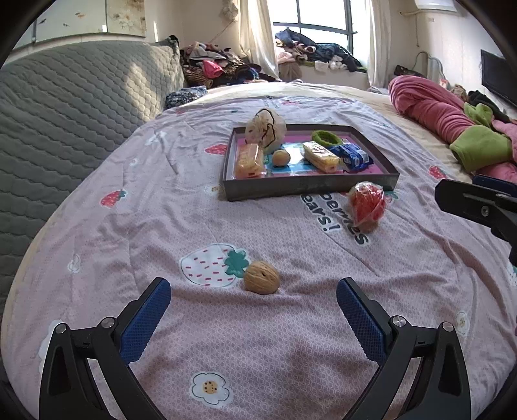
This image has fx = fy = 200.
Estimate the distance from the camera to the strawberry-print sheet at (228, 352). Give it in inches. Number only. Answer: 5.5
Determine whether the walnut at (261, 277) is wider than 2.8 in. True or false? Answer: False.
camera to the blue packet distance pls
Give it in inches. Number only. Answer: 12.4
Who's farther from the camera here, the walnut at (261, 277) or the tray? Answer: tray
